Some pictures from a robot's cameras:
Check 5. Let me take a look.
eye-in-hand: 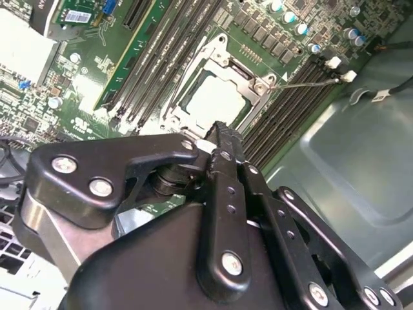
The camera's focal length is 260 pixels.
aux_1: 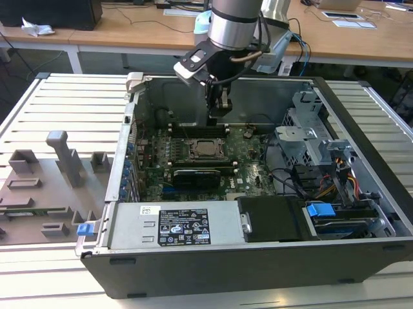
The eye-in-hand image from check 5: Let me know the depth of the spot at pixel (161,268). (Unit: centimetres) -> 6.0cm
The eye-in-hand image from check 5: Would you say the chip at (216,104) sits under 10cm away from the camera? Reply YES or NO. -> NO
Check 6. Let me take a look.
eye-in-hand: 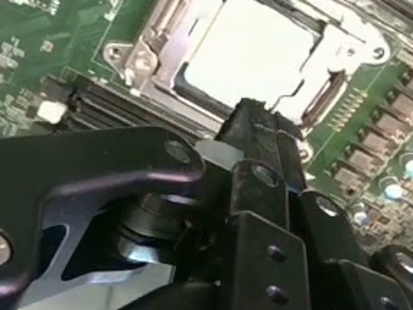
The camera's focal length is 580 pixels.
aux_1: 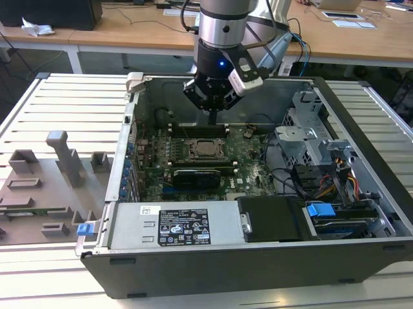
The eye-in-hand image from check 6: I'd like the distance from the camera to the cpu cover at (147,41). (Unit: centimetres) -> 23.1cm
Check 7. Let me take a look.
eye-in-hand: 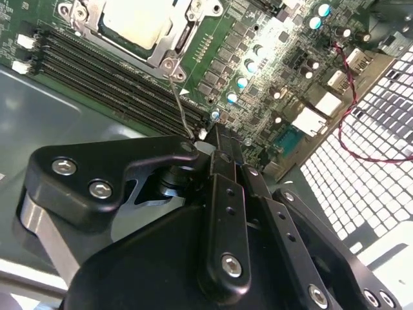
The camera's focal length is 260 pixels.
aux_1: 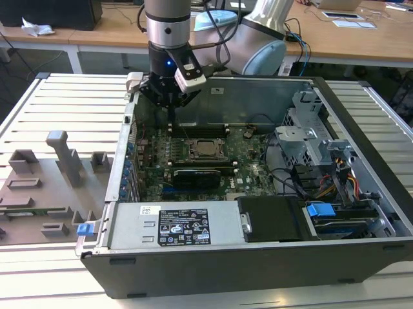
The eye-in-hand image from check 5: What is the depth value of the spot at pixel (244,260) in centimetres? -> 6.5cm
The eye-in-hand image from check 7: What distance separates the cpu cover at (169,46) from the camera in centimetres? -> 19.0cm
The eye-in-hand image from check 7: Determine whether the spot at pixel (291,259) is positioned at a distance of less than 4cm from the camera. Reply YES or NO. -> NO
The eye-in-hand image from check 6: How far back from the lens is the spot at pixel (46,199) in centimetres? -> 8.3cm
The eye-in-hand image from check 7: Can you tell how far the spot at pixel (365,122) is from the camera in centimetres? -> 16.8cm
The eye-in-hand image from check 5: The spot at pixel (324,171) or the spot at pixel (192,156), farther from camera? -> the spot at pixel (324,171)
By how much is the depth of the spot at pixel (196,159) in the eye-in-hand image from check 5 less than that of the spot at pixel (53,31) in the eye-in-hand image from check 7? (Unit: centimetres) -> 7.2cm
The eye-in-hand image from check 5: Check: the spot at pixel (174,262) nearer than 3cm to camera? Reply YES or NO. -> NO
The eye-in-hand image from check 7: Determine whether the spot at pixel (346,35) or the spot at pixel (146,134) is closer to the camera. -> the spot at pixel (346,35)
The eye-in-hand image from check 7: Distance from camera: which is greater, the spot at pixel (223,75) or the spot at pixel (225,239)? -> the spot at pixel (223,75)
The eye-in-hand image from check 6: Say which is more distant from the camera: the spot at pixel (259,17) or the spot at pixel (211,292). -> the spot at pixel (259,17)
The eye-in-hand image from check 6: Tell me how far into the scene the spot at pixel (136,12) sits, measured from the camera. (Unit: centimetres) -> 23.1cm
